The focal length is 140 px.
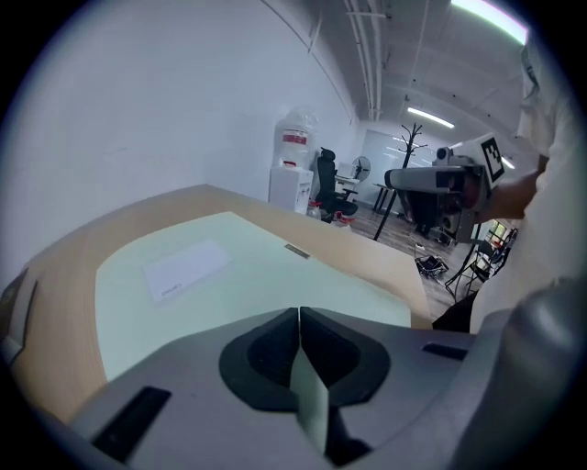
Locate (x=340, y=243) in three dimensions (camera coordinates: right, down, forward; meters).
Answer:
(0.118, 0.021, 0.353)

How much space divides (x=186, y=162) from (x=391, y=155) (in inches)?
191.68

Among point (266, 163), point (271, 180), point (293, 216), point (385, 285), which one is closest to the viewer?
point (385, 285)

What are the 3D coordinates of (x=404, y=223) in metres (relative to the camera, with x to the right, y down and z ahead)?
(3.094, -0.356, 3.363)

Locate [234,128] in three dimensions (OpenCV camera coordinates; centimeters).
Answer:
(-37.4, -65.7, 67.2)

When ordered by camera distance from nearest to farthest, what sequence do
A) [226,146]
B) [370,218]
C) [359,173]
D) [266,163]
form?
1. [226,146]
2. [266,163]
3. [370,218]
4. [359,173]

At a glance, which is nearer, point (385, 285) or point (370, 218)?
point (385, 285)

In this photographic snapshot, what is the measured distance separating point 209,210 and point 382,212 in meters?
4.335

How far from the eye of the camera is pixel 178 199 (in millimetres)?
446

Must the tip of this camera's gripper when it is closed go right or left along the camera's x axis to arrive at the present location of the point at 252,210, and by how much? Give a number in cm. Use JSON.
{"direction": "left", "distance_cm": 15.2}

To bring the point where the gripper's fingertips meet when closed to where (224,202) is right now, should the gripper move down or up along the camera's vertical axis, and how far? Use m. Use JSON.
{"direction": "up", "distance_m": 0.179}

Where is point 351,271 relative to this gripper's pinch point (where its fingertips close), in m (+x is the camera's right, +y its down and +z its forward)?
(0.107, 0.019, 0.158)

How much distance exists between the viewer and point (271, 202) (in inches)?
50.29

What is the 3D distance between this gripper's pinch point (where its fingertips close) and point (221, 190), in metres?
0.662

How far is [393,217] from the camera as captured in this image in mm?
3616

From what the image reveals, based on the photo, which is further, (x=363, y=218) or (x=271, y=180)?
(x=363, y=218)

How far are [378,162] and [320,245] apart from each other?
468.1 centimetres

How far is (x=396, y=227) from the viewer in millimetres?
2963

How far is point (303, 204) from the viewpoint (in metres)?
1.327

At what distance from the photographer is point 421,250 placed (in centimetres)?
220.6

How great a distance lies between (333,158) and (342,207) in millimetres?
780

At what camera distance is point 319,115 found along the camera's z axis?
1.401 meters

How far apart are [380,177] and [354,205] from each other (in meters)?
2.868

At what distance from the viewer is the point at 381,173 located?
366.4 cm

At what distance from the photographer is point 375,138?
10.954 ft

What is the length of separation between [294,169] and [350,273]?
102.6cm

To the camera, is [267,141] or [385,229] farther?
[385,229]
